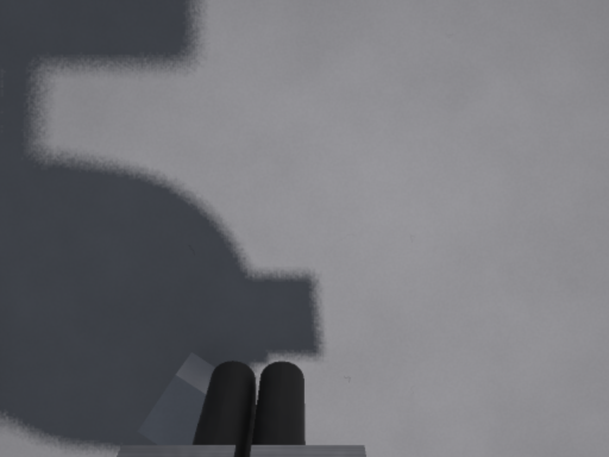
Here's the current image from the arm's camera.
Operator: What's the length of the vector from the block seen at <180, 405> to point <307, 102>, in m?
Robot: Roughly 0.095 m in a straight line.
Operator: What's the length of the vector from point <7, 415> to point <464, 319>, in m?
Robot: Roughly 0.148 m in a straight line.
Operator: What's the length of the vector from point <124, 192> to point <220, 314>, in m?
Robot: Roughly 0.048 m in a straight line.
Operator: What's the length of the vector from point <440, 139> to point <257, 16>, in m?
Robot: Roughly 0.067 m in a straight line.
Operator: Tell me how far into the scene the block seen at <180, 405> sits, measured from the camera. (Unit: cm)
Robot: Depth: 13.5 cm.
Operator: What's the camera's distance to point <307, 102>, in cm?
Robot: I'd say 14.9 cm.
